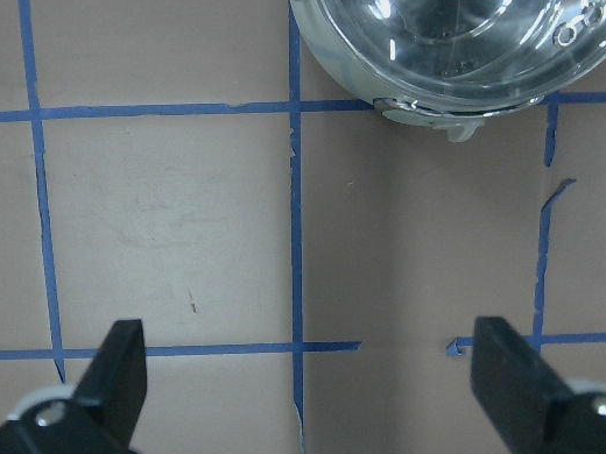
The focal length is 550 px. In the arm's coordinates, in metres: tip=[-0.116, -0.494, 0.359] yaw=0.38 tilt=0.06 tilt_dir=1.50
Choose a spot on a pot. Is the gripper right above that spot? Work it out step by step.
Pot: pixel (352, 80)
Going straight down, the gripper lands at: (278, 185)
Error right in the picture: about 0.055 m
Error up in the picture: about 0.090 m
Picture right, in the arm's axes = (cos(yaw), sin(yaw)) = (cos(0.38), sin(0.38)) = (0.929, 0.371)
Picture up, in the arm's axes = (-sin(yaw), cos(yaw)) = (-0.371, 0.929)
Move = error right * picture right + error up * picture up = 0.055 * (0.929, 0.371) + 0.090 * (-0.371, 0.929) = (0.018, 0.104) m
Goal = tip + move = (-0.116, -0.494) + (0.018, 0.104) = (-0.098, -0.390) m
Distance to move = sqrt(0.018^2 + 0.104^2) = 0.106 m
Lined up (within 0.02 m)? 0.106 >= 0.02, so no
